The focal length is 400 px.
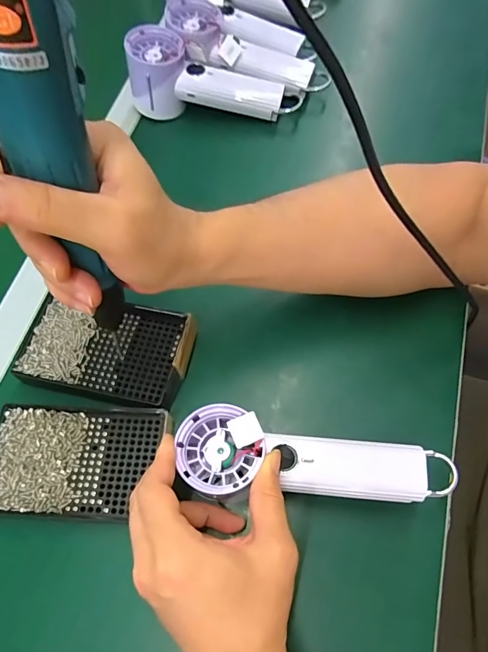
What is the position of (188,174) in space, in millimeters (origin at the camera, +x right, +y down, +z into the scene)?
(-70, -181, 556)

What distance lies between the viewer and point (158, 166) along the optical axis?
21.93 inches

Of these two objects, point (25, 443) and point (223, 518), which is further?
point (25, 443)

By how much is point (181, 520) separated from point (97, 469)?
12.0 centimetres

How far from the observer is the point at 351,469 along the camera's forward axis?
264mm

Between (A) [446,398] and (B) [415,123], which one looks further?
(B) [415,123]

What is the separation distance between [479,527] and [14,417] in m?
0.45

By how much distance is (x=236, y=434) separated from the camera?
0.26 metres

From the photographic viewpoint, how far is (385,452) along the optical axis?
0.884 ft

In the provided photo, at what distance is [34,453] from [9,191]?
0.20 metres

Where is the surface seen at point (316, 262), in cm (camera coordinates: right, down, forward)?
(5.3, -4.2, 30.8)

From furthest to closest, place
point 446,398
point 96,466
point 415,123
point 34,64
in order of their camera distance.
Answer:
point 415,123, point 446,398, point 96,466, point 34,64

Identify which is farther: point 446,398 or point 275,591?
point 446,398

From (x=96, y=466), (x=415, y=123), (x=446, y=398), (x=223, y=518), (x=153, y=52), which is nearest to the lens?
(x=223, y=518)

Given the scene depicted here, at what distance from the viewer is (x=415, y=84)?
0.57 m

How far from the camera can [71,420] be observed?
12.53 inches

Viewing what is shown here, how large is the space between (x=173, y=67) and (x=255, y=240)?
317 millimetres

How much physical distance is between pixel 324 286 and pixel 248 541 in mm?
208

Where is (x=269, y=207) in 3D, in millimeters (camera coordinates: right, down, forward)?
(17, -72, 283)

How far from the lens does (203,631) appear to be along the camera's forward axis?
0.605ft

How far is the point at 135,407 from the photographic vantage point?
0.32m

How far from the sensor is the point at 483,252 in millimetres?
322

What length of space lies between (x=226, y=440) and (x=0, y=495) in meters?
0.18
